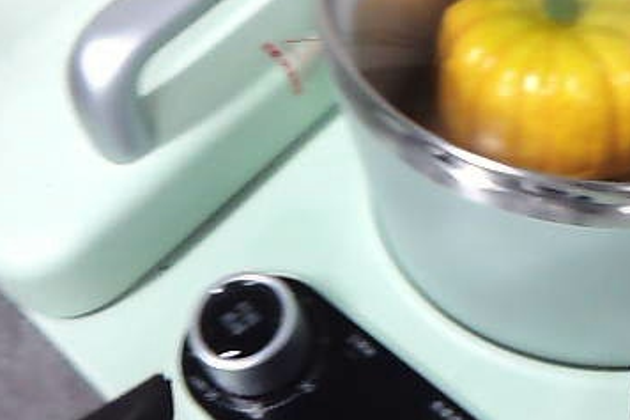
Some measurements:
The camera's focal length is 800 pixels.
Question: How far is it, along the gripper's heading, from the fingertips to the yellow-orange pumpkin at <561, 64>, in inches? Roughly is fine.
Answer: I'd say 5 in.

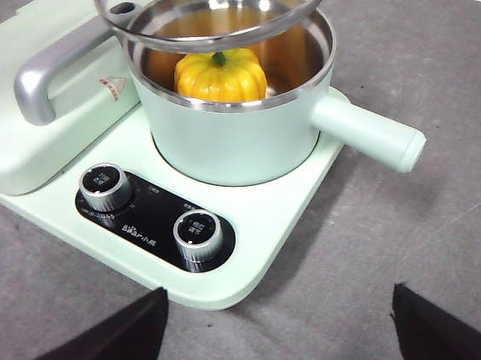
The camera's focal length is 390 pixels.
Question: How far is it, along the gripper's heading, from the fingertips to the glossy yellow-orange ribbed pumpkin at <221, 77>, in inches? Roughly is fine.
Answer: I'd say 9 in.

